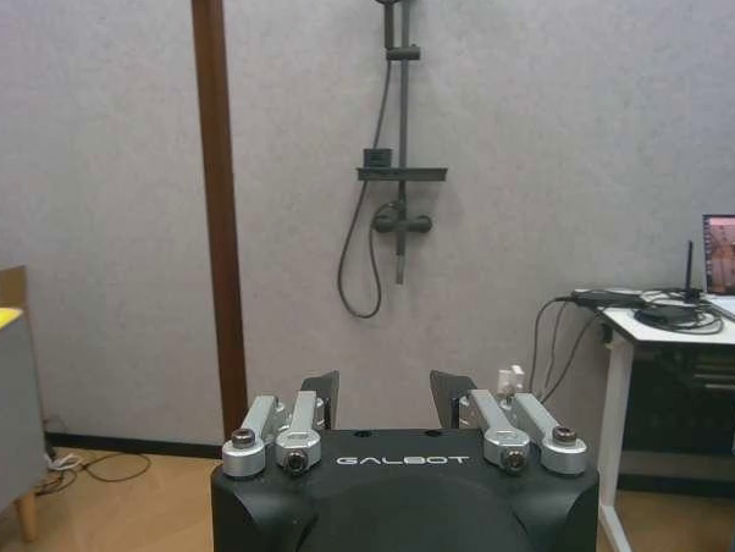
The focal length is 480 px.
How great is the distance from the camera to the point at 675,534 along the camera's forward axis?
59.88 inches

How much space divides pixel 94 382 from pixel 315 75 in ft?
4.811

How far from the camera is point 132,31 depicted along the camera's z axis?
5.278 feet

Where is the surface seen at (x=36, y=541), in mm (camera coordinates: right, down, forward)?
(-1031, 827, 1466)

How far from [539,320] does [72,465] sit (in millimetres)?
1834

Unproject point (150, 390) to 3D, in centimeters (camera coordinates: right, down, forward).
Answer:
(-85.5, 45.1, 187.6)

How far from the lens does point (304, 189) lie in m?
1.647

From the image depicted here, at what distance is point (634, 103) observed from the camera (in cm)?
147.6

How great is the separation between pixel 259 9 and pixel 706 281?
5.181 feet

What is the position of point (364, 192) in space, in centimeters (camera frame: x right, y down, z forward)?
(-1.0, -28.1, 161.7)

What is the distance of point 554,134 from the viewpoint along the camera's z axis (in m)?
1.521

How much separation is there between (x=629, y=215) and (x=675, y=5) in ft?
2.032

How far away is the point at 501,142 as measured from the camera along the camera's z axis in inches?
60.82

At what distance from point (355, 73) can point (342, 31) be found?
0.138 metres

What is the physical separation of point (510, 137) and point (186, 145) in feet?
3.606

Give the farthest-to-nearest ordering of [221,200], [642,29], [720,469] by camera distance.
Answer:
[720,469] → [642,29] → [221,200]

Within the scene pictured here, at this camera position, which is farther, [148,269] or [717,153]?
[148,269]

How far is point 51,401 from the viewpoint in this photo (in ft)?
6.379

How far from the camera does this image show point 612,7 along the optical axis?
1.431m

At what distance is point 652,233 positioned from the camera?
1.547m

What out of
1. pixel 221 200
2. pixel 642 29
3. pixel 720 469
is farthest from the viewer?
pixel 720 469

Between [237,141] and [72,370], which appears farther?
[72,370]

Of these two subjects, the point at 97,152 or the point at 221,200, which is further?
the point at 97,152
